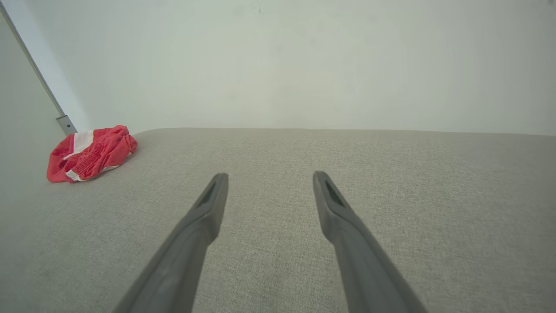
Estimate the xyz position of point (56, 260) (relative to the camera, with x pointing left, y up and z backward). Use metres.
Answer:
(0.269, -0.107, -0.242)

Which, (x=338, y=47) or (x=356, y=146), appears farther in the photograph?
(x=338, y=47)

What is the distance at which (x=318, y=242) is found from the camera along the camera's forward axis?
20.2cm

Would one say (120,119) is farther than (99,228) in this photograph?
Yes

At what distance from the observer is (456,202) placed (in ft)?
0.709

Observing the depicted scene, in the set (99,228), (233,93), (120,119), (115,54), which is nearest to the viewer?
(99,228)

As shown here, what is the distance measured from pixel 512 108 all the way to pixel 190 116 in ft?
2.881

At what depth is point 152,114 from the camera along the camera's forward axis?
798mm

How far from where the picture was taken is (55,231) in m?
0.279

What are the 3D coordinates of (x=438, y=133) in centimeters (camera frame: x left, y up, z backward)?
(-27.6, 6.6, -35.9)

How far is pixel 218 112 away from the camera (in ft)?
2.286

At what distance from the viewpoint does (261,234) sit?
0.220 metres

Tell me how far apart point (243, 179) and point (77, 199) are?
0.280 m

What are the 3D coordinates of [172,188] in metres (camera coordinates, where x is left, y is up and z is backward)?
(0.155, -0.023, -0.306)

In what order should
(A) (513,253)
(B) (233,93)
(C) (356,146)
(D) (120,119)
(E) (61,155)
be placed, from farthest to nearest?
(D) (120,119) → (B) (233,93) → (E) (61,155) → (C) (356,146) → (A) (513,253)

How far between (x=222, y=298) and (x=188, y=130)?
446 millimetres

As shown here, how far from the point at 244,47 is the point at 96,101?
74.5 centimetres

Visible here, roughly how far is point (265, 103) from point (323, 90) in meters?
0.171

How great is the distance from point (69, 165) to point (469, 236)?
0.625 meters

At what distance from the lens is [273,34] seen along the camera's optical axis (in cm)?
52.6

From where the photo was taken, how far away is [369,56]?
0.482 m

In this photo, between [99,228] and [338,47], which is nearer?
[99,228]

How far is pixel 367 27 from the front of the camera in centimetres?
45.6
